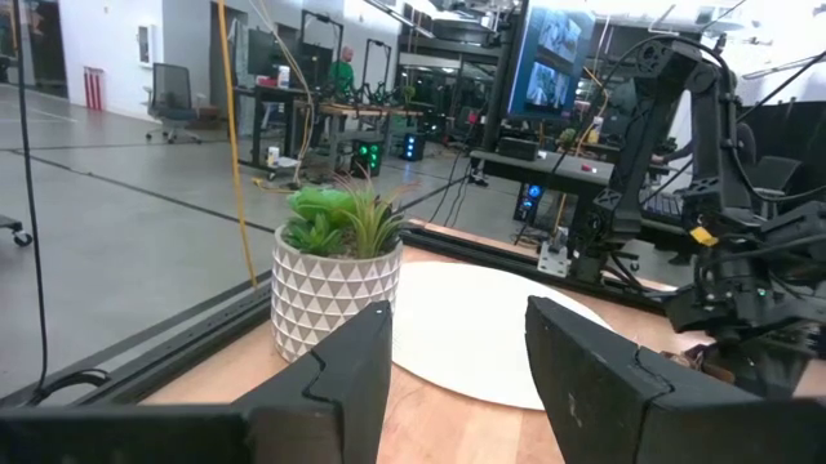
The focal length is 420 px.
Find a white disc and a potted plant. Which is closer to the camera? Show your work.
White disc: pixel (460, 300), depth ≈ 61.8 cm
Potted plant: pixel (337, 253), depth ≈ 41.0 cm
Depths: 41.0 < 61.8
Answer: potted plant
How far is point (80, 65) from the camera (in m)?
5.505
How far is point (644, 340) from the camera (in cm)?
59.5
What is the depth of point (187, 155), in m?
4.780
